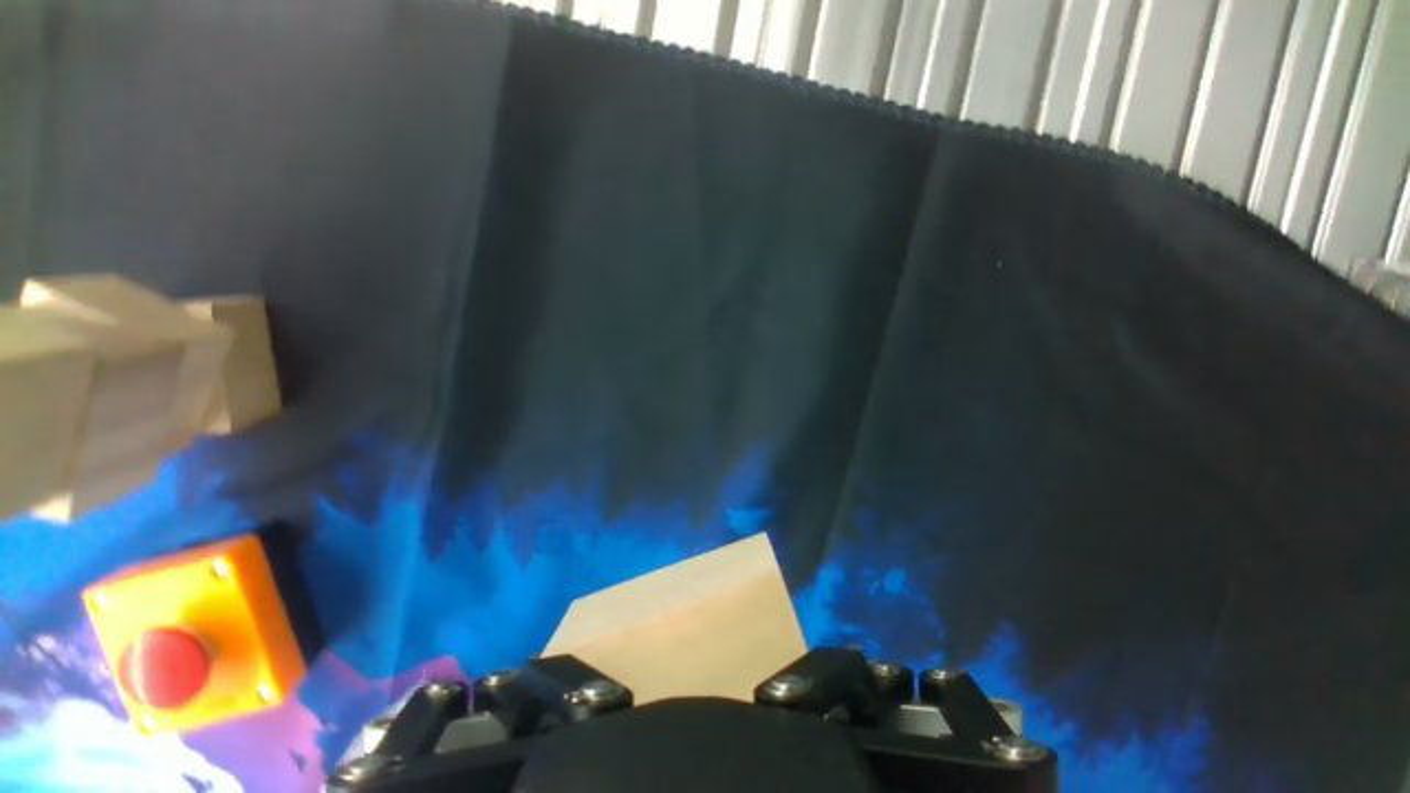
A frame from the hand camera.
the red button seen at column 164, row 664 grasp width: 35 mm.
